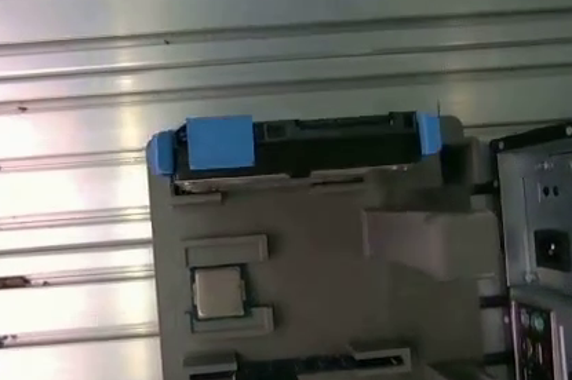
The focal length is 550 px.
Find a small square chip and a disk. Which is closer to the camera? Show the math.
Small square chip: at (218, 289), depth ≈ 35.6 cm
Disk: at (291, 143), depth ≈ 22.1 cm
Depths: 22.1 < 35.6
Closer: disk
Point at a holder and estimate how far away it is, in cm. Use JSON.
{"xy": [339, 300], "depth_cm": 36.7}
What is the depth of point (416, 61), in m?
0.382
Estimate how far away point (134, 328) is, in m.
0.371
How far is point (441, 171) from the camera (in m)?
0.337
